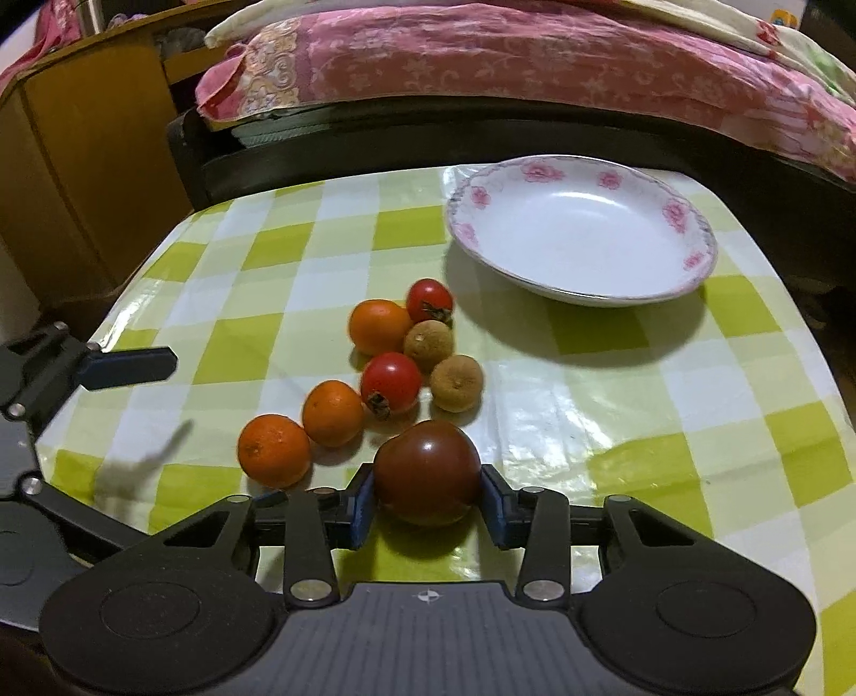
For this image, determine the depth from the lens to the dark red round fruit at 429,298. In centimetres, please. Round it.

Roughly 21 cm.

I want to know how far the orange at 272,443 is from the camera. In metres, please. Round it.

Roughly 0.16 m.

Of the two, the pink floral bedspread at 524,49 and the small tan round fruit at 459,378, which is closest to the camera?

The small tan round fruit.

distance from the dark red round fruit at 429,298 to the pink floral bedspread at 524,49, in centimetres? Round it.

Roughly 26 cm.

